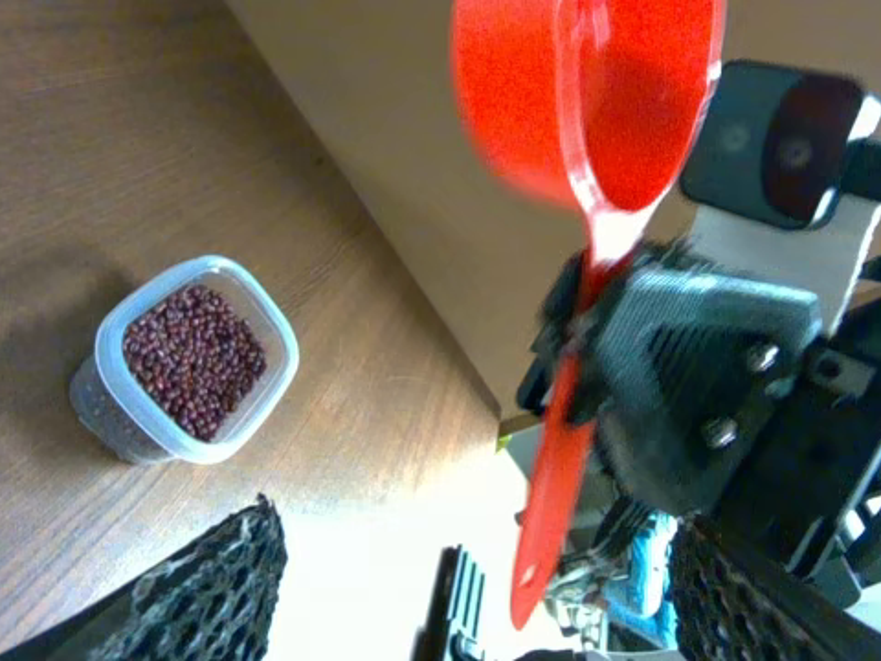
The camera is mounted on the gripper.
[request] how far in front of the tool tip is the container at column 122, row 414, along the approach
[reply] Roughly 23.0 centimetres ahead of the tips.
[request] left/right distance from the fingertips to the container at column 122, row 414
[reply] Best guess: 22.3 centimetres left.
